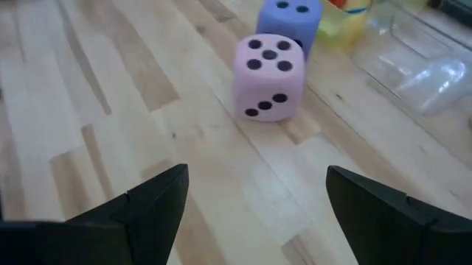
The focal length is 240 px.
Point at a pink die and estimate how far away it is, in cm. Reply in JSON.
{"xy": [269, 62], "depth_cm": 26.2}
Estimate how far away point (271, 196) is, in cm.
26.7
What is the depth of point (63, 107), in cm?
32.8
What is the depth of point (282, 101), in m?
0.275
